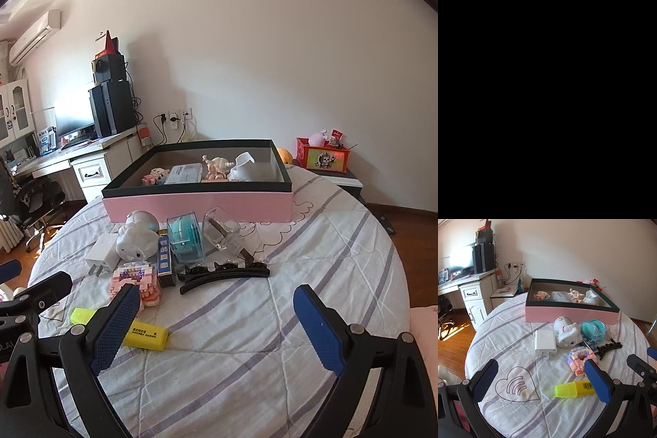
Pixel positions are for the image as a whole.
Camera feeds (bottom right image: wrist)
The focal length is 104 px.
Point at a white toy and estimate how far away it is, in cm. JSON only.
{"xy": [566, 333], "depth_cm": 18.5}
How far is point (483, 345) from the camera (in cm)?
19.4
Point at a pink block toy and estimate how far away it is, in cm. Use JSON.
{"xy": [578, 360], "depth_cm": 15.6}
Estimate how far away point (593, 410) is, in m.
0.104
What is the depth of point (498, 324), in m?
0.249
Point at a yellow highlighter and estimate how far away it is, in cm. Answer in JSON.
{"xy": [569, 389], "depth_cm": 12.5}
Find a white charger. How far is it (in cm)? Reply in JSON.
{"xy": [545, 343], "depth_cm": 18.5}
